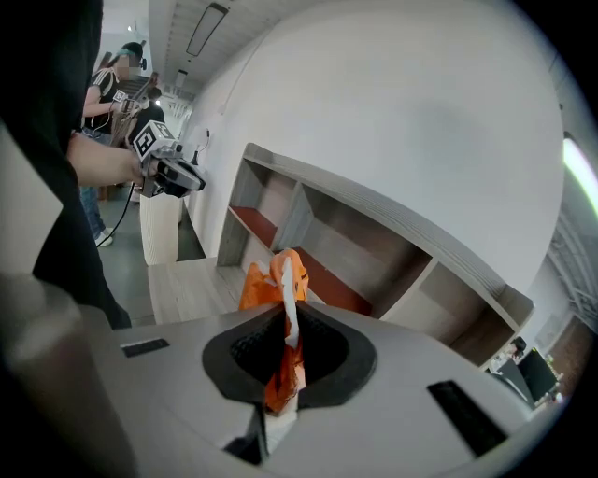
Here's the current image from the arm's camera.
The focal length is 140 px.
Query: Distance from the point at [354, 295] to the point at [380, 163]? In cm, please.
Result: 36.8
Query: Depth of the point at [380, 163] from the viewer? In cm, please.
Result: 31.6
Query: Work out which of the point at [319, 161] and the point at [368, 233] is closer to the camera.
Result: point at [368, 233]
